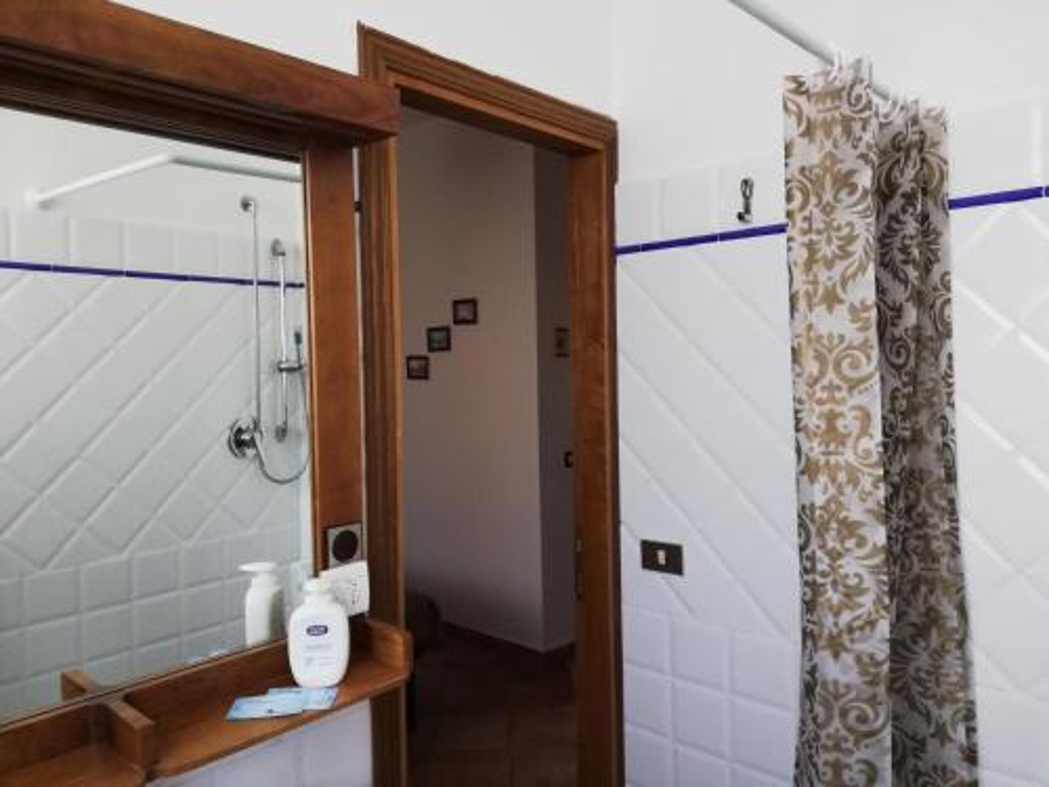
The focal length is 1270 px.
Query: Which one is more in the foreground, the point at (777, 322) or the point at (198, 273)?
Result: the point at (198, 273)
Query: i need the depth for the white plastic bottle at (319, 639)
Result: 207 cm
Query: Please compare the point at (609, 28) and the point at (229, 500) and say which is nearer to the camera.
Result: the point at (229, 500)
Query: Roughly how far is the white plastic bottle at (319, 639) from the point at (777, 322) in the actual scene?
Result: 111 cm
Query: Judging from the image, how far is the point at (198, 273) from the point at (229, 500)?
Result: 38 cm
